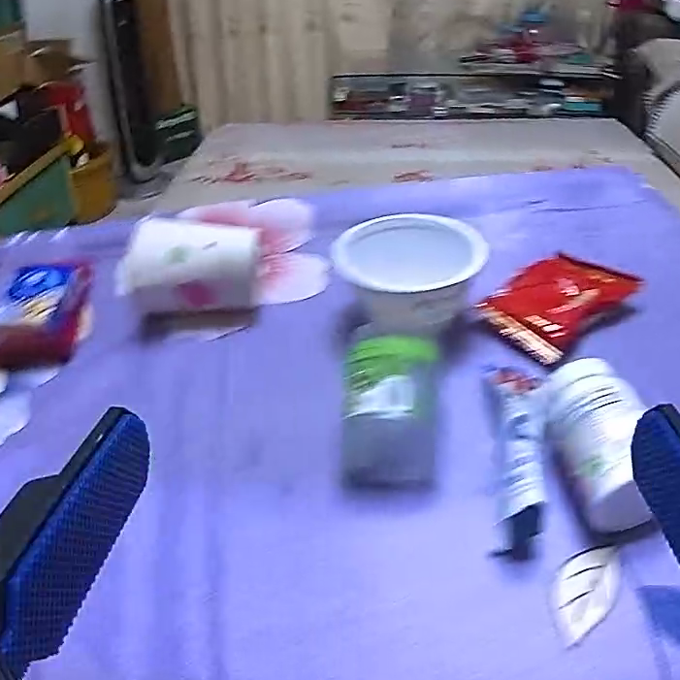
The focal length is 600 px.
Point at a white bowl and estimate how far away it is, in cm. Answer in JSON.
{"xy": [412, 267], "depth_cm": 40.5}
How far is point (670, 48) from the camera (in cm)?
202.3
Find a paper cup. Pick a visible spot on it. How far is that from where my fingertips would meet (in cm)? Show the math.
Where the fingertips would meet: at (383, 408), depth ≈ 13.1 cm
Paper cup: at (185, 267), depth ≈ 37.8 cm
Forward = object depth - fingertip depth = 37.8 - 13.1 = 24.7 cm
Right of the fingertips ≈ -13.1 cm
Down from the fingertips ≈ -2.5 cm
Distance = sqrt(forward^2 + right^2 + down^2) = sqrt(24.7^2 + (-13.1)^2 + (-2.5)^2) = 28.1 cm
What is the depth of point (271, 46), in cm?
277.6
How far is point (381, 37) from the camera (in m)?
2.845
